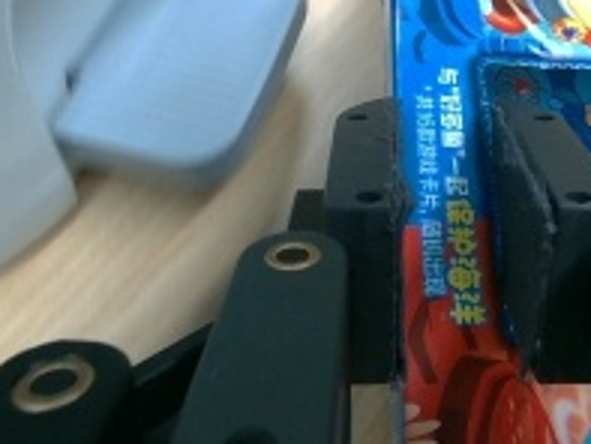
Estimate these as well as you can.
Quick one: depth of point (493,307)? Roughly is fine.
about 9 centimetres
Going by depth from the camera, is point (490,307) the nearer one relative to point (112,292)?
yes
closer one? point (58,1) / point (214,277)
point (58,1)
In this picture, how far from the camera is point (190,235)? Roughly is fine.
about 16 centimetres
